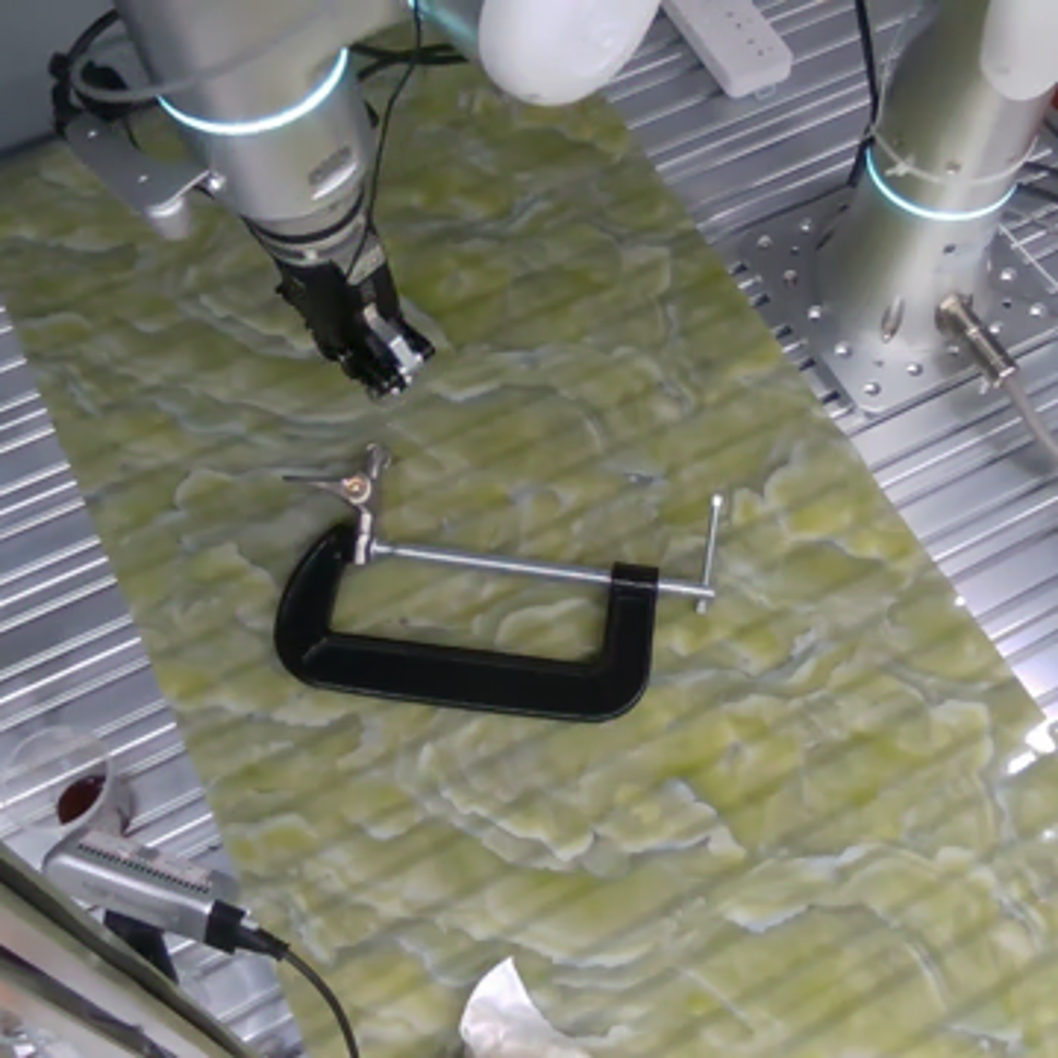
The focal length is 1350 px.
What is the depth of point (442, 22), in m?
0.629
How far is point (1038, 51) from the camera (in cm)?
92.7
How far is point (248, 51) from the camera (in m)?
0.634
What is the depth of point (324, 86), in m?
0.684
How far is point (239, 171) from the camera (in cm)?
70.7
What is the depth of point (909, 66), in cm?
100.5
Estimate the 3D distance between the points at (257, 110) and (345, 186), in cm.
8.1
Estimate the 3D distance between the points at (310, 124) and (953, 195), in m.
0.560
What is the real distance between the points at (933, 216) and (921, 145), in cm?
7.0
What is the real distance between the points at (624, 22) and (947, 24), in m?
0.413
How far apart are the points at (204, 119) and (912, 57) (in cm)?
55.6
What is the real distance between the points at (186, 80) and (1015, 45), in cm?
55.5
